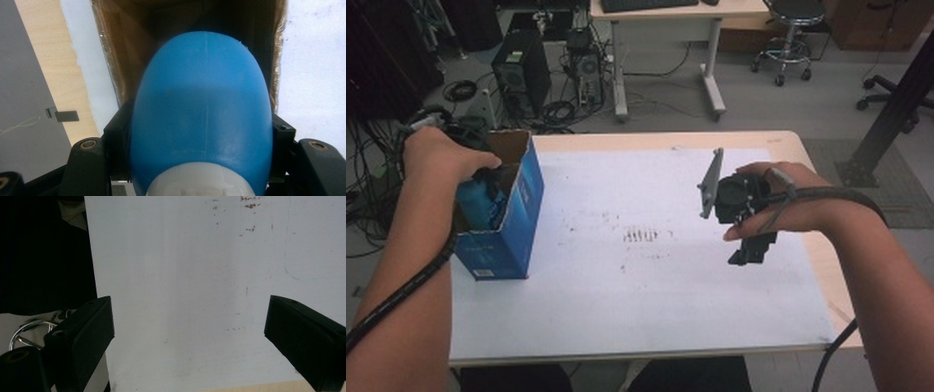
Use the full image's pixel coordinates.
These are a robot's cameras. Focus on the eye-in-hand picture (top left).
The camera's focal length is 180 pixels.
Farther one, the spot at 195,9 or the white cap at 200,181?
the spot at 195,9

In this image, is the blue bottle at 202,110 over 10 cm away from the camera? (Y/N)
N

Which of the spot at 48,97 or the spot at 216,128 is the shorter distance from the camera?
the spot at 216,128

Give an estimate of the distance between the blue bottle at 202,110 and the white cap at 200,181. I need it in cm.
2.4 cm

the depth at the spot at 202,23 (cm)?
24.1 cm

